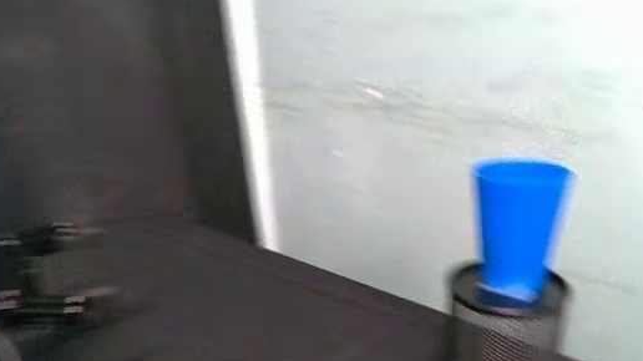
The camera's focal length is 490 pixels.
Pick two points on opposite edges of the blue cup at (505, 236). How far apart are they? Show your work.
Actual span ≈ 9.7 cm
Edges: (492, 290), (525, 161)
Apparent span = √((525 − 492)² + (290 − 161)²) = 133 px
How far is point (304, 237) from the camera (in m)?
1.07
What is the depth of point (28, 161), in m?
0.74
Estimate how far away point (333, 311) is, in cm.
51.4
